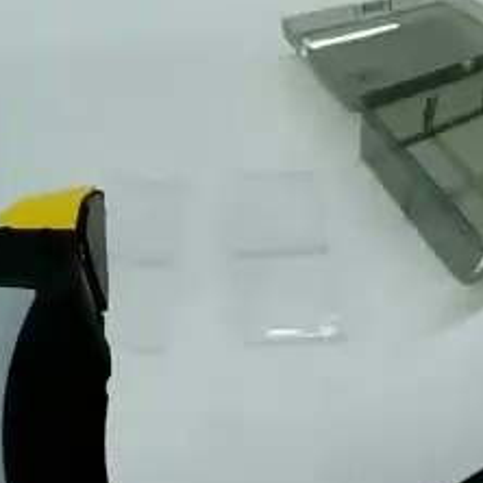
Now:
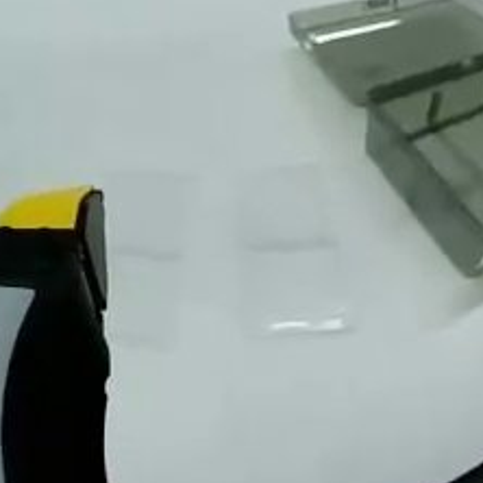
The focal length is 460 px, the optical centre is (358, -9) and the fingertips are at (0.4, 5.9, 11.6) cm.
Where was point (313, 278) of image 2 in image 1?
[306, 285]
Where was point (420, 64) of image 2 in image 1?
[416, 68]
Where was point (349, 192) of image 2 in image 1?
[343, 198]
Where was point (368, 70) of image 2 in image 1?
[363, 75]
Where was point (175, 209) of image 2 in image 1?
[167, 215]
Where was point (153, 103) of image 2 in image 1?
[146, 108]
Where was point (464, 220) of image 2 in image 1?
[459, 226]
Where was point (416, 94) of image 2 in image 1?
[411, 99]
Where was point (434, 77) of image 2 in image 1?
[429, 81]
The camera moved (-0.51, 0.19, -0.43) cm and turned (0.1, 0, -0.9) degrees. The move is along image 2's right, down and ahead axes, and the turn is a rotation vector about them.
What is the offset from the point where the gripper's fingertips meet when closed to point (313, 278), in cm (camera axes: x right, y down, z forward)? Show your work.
Match in image 1: (306, 285)
Lens distortion: too large to triangulate
Depth by eye ≈ 19.3 cm
Right of the camera ≈ -2.2 cm
Down from the camera ≈ 14.1 cm
Offset = (right, down, depth) - fingertips = (-2.2, 14.1, 19.3) - (0.4, 5.9, 11.6) = (-2.6, 8.2, 7.7) cm
Would the fingertips close on that exact spot? no
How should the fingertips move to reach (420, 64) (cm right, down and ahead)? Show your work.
Match in image 1: (416, 68)
Lens distortion: small
Without the rotation = (416, 68) rotated by (-0.1, 0, 0.9) degrees = (415, 70)
Parallax in y = 70 - 64 = 6 px, too small to triangulate
Depth by eye ≈ 31.5 cm
Right of the camera = (x - centre x) * depth / focal length = (420 - 358) * 31.5 / 460 = 4.2 cm
Down from the camera = (y - centre y) * depth / focal length = (64 - (-9)) * 31.5 / 460 = 5.0 cm
Offset = (right, down, depth) - fingertips = (4.2, 5.0, 31.5) - (0.4, 5.9, 11.6) = (3.8, -0.9, 19.9) cm
Would the fingertips close on that exact spot? no
